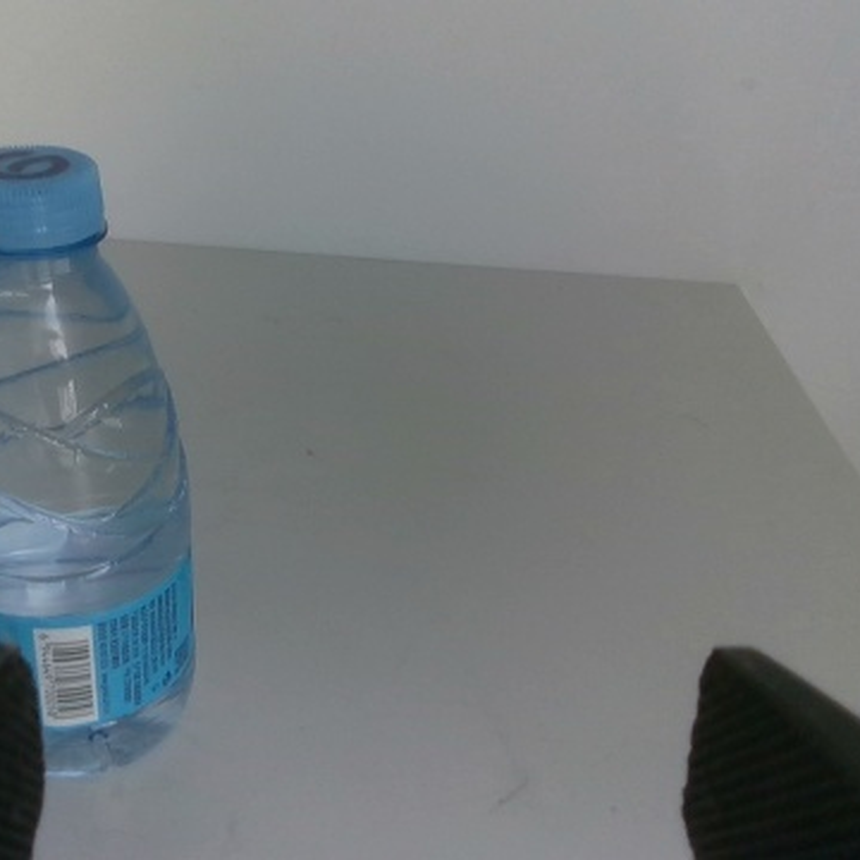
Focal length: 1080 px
gripper approach distance the blue cap located at (25, 187) - 119 mm
pre-approach fingertip alignment for the blue cap located at (25, 187) - Left by 64 mm and up by 43 mm
